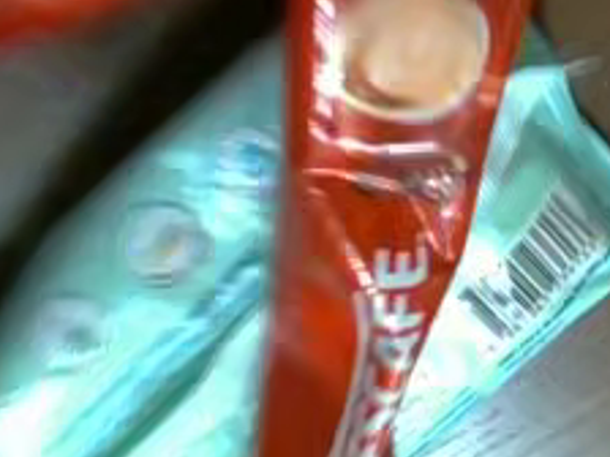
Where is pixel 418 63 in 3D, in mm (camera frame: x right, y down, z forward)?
(13, -19, 104)

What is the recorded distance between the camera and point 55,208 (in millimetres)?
153

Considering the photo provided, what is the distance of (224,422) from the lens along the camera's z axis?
14.0cm

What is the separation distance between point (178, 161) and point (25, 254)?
42 mm

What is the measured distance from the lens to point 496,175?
13.6 centimetres

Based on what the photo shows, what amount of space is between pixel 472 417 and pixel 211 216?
80mm

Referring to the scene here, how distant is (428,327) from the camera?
0.404 feet

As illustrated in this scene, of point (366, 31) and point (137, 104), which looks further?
point (137, 104)

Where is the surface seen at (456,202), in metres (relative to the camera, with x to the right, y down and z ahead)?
(0.020, -0.003, 0.114)

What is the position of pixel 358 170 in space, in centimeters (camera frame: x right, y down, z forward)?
(0.7, -0.7, 11.1)

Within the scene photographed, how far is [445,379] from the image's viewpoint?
0.151 meters

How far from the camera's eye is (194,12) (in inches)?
5.58

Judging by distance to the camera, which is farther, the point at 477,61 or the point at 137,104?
the point at 137,104

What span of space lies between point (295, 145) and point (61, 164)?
0.180ft

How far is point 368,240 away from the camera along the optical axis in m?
0.116

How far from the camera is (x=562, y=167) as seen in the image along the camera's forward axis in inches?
5.59

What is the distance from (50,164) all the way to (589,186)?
0.089m

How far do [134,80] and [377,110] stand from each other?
53 mm

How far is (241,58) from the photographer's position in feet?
0.435

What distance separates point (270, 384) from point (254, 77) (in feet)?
0.150

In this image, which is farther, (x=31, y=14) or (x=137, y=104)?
(x=137, y=104)
